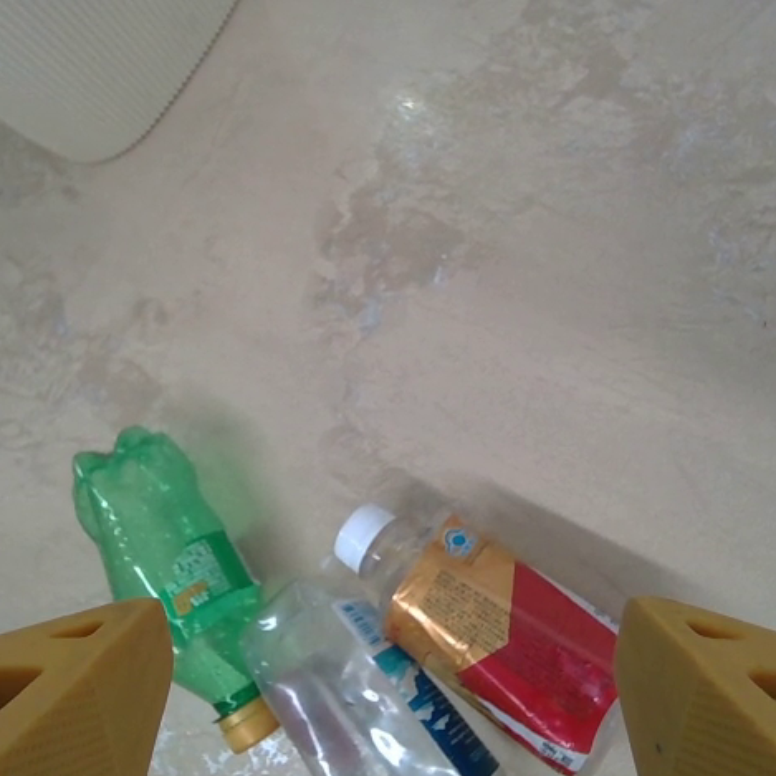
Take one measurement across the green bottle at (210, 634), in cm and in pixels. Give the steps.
Physical span ~ 15.2 cm
Opposite edges: (110, 453), (265, 734)
Apparent span = sqrt((265 - 110)**2 + (734 - 453)**2) = 321 px
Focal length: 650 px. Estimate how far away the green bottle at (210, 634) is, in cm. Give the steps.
Distance = focal length * physical span / apparent span = 650 * 15.2 / 321 = 30.8 cm
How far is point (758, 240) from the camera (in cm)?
30.1
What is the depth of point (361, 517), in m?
0.290
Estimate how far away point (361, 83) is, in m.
0.401
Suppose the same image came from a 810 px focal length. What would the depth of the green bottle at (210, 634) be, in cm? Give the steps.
Distance = focal length * physical span / apparent span = 810 * 15.2 / 321 = 38.4 cm
